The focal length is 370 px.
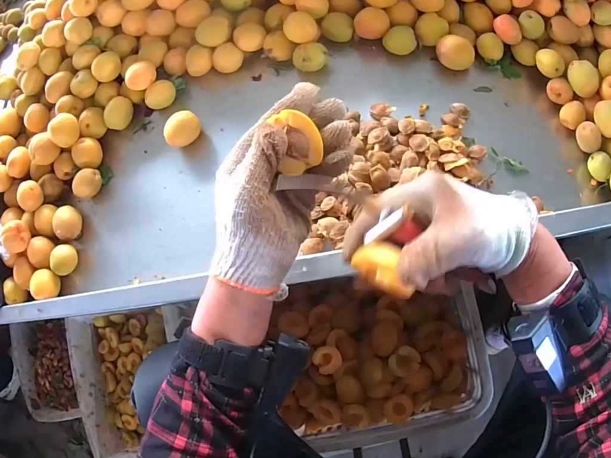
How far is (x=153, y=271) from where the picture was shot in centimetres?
44.1

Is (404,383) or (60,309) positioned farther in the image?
(404,383)

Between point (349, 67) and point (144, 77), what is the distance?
0.932ft

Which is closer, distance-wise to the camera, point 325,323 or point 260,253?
point 260,253

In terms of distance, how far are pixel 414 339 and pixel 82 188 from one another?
1.786ft

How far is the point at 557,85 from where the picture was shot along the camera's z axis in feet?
1.247

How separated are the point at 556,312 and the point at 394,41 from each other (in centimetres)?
38.7

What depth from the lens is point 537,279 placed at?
231 mm

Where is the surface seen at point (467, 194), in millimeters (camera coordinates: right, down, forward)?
(109, -24, 231)

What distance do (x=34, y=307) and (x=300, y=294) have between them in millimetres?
467

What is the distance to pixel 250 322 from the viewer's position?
0.928ft

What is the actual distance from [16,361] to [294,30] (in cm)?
117.9

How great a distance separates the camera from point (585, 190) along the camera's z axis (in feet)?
1.282

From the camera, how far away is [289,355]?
0.970 ft

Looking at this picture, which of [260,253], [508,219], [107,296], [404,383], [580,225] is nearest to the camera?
[508,219]

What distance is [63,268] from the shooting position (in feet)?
1.455

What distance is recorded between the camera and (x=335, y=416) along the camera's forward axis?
51.5cm

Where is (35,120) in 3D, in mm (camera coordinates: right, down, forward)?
(-442, -188, 471)

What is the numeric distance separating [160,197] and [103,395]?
662 mm

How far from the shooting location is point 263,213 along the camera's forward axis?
256 millimetres

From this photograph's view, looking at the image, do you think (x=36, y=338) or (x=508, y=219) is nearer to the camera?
(x=508, y=219)

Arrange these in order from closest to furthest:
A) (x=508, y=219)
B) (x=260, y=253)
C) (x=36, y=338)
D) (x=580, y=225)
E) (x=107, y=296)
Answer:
(x=508, y=219), (x=260, y=253), (x=580, y=225), (x=107, y=296), (x=36, y=338)

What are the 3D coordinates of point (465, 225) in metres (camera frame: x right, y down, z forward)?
(0.099, -0.004, 0.215)
